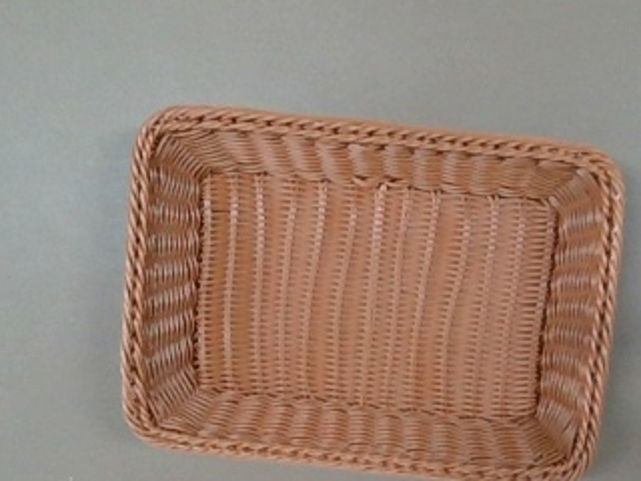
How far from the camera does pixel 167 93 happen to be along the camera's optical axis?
0.630 meters

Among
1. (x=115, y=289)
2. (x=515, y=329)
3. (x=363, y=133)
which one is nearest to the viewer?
(x=363, y=133)

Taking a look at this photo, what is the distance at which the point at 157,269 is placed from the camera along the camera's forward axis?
58.5cm

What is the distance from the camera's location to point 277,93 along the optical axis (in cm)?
61.9

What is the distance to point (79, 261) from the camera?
63.7cm

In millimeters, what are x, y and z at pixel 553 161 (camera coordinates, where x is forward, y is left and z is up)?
(537, -163, 55)

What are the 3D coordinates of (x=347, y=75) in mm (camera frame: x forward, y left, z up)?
(612, -22, 124)

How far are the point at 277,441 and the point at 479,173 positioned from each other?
24.7cm

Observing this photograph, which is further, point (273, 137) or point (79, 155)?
point (79, 155)

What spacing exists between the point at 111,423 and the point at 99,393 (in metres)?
0.026

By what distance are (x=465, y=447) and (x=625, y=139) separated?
0.264 meters

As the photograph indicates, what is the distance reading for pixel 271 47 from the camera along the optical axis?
62.0cm

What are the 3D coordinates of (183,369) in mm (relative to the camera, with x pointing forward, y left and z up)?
(612, 106, -102)

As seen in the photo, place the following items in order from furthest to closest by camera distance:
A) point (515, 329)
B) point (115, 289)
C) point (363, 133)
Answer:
point (115, 289) → point (515, 329) → point (363, 133)

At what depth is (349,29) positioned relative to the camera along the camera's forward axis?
2.009 feet

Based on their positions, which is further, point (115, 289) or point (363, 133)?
point (115, 289)

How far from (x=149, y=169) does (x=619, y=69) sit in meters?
0.356

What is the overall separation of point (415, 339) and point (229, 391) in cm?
15.4

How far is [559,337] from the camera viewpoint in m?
0.569

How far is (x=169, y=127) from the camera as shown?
1.869 ft

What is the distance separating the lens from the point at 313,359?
0.611 meters

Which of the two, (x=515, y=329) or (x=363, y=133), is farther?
(x=515, y=329)

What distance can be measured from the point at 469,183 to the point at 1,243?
1.219 ft
